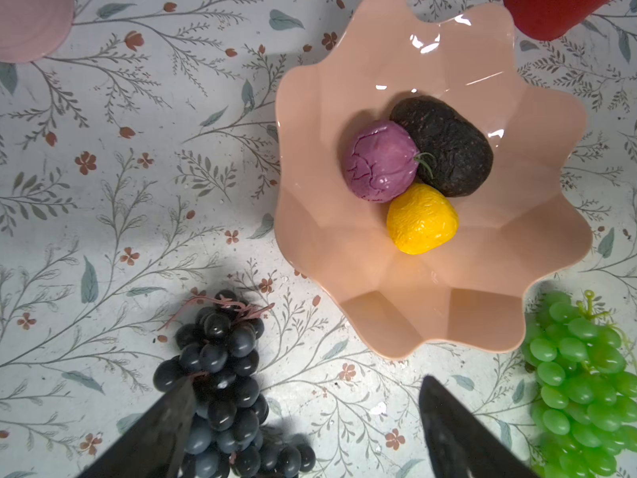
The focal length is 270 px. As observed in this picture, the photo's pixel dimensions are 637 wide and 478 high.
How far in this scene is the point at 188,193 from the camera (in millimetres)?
224

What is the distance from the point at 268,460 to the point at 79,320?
18.2 cm

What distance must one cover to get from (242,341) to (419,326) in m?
0.132

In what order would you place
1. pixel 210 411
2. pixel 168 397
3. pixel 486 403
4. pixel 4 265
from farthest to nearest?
pixel 486 403
pixel 4 265
pixel 210 411
pixel 168 397

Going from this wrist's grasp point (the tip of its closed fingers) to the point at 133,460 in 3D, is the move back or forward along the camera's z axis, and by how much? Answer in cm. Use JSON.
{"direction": "back", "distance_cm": 3.2}

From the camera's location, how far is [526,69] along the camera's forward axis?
0.294 m

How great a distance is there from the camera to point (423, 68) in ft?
0.758

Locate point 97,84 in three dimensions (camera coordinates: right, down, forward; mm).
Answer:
(-184, -120, 213)

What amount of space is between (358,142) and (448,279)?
136 mm

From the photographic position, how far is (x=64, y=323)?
20.2 cm

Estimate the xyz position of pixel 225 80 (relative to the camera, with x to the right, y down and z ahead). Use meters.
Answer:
(-0.082, -0.131, 0.233)

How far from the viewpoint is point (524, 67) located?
294 mm

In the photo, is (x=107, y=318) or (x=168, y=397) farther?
(x=107, y=318)

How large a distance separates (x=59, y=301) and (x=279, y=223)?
19.0cm

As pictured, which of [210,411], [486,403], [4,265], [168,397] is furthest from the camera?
[486,403]

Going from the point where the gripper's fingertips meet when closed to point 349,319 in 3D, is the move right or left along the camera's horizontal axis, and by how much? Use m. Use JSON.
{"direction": "right", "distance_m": 0.027}

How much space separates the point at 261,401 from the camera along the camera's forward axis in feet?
0.632

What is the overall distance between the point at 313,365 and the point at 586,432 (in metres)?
0.232

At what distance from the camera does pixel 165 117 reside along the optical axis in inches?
8.75

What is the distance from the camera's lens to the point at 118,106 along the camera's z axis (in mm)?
215

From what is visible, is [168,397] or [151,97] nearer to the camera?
[168,397]

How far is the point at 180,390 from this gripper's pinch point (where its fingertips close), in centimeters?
4.0

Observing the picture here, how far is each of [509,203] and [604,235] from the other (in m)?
0.152

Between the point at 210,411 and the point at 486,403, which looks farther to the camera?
the point at 486,403

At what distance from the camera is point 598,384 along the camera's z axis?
0.762 ft

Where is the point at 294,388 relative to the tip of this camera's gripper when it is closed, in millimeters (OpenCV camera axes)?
(-16, 71, 141)

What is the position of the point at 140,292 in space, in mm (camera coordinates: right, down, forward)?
(-147, 41, 214)
